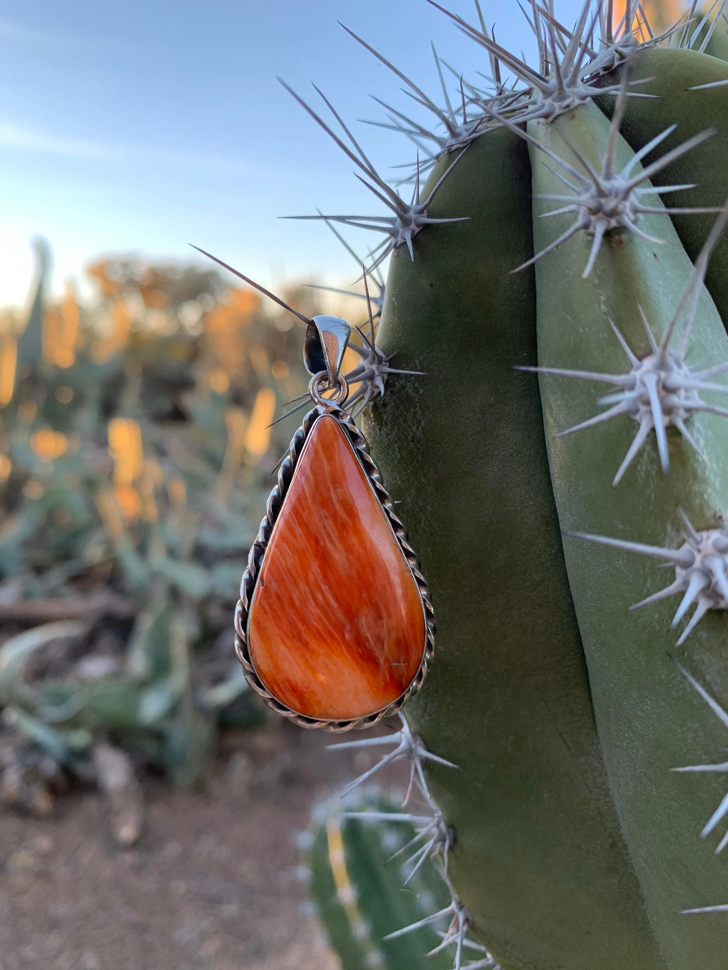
As the crow flies, the silver bail near [326, 346] to the silver bezel setting near [261, 552] is thirty-one millimetres.
The actual distance between the pendant near [331, 572] and the point at [679, 516] is close to forty-eight millimetres.
The Euclidean distance from the point at [393, 582] to the point at [642, 632] measures thirty-four millimetres.
The depth at the point at [661, 750] is one hundred fifty-two millimetres.
